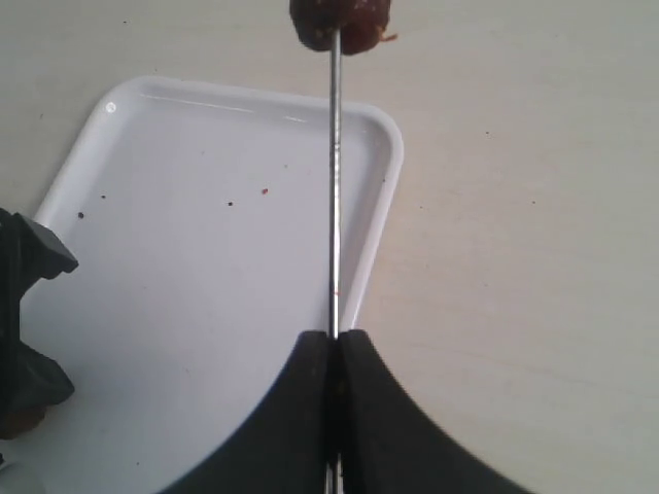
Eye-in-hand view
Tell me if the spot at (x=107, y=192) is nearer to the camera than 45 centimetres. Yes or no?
Yes.

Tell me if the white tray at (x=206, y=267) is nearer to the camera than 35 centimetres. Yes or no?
Yes.

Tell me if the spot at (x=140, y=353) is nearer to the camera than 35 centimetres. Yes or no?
Yes.

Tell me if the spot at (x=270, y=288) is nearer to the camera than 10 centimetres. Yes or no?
No.

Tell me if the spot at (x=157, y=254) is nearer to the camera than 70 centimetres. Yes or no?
Yes.

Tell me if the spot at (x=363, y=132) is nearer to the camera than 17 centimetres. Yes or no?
No.

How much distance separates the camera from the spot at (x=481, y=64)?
~27.3 centimetres.

